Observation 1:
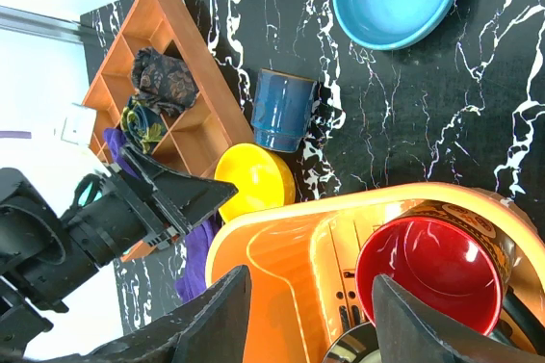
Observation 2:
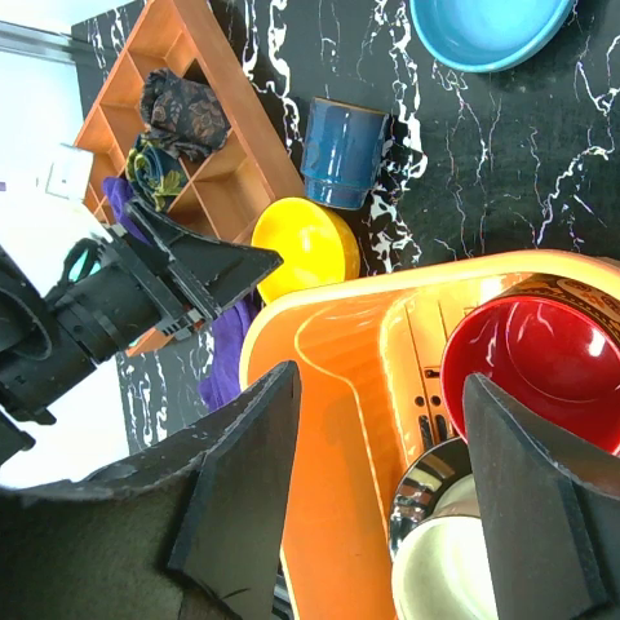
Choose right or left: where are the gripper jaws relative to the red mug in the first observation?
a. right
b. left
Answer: b.
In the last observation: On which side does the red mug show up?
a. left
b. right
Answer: b.
